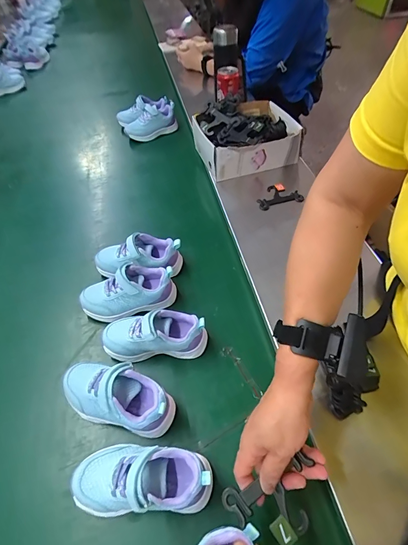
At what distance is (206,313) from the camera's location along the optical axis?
0.536 m

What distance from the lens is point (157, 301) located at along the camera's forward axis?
0.527 m

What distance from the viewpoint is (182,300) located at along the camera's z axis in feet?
1.824

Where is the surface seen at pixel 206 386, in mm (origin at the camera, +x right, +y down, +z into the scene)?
(4, 170, 462)

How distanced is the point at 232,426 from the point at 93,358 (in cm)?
24.0

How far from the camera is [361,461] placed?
0.402m

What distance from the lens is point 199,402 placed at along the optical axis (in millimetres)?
447

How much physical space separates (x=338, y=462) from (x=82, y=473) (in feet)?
1.061

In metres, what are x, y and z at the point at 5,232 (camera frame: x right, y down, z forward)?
(-0.561, -0.114, 0.871)

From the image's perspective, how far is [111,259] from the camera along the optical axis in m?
0.573

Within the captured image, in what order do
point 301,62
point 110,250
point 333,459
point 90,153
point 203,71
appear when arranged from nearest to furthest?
point 333,459
point 110,250
point 90,153
point 301,62
point 203,71

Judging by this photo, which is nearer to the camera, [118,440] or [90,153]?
[118,440]

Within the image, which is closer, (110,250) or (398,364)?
(398,364)

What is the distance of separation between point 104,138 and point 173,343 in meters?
0.798

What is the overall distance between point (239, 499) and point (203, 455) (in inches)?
3.24

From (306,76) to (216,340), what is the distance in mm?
1128

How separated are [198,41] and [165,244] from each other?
1352 mm

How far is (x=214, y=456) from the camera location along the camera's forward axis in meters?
0.398

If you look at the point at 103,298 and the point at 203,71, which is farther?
the point at 203,71

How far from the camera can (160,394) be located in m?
0.394

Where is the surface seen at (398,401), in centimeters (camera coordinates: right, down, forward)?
(26.8, 17.7, 42.5)

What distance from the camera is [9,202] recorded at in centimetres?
85.5

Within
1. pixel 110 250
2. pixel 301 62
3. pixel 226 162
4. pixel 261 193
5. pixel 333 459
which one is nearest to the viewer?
pixel 333 459
